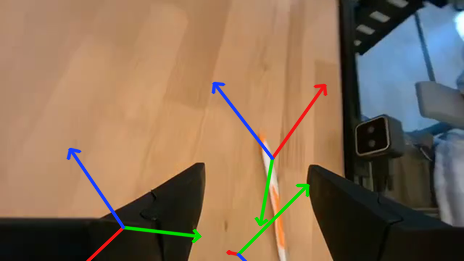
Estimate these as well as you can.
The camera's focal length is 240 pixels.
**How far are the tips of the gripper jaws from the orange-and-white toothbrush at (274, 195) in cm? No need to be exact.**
Around 15 centimeters.

